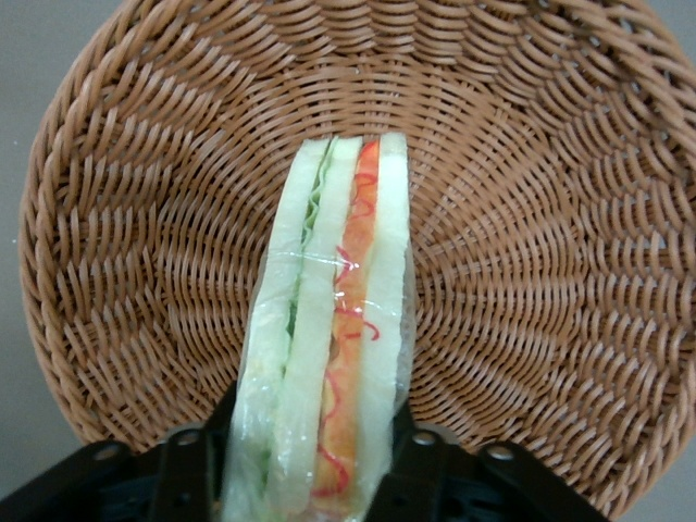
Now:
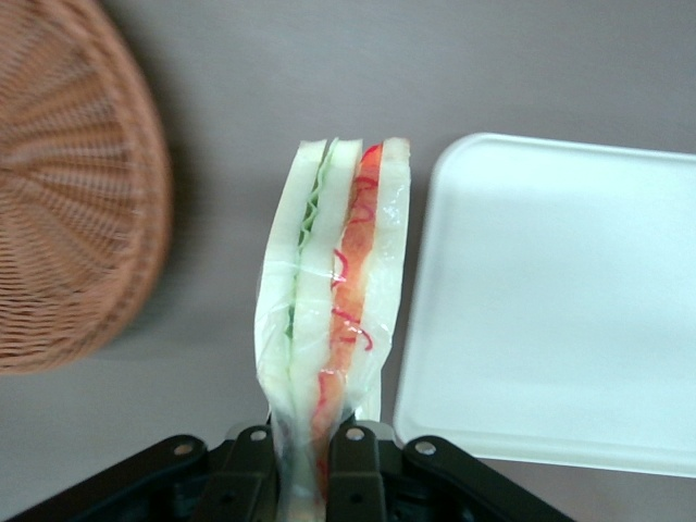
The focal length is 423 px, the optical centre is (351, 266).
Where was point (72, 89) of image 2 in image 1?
[542, 275]
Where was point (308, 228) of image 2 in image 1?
moved
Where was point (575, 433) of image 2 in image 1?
out of view
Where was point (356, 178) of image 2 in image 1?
moved
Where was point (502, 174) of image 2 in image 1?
out of view
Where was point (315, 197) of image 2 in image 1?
moved
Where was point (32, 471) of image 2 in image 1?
out of view
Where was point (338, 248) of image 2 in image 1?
moved
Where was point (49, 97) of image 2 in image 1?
[507, 270]
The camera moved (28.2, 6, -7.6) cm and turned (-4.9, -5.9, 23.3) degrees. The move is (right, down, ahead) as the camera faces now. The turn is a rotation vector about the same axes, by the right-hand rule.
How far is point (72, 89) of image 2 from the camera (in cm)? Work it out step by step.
In image 1: (542, 275)
Lens distortion: small
Corrected for the turn = (542, 275) rotated by (4.9, 5.9, -23.3) degrees = (578, 149)
Shift in x = 578 − 72 = 506 px
Pixels from centre = 578 − 351 = 227 px
Depth = (focal length × move right − pixels from centre × move ahead) / shift = (423 × 28.2 − 227 × (-7.6)) / 506 = (11928.6 − (-1725.2)) / 506 = 13653.8 / 506 = 27.0 cm
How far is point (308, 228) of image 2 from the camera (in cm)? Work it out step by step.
In image 1: it moved, so can't triangulate
Depth by eye ≈ 14.9 cm
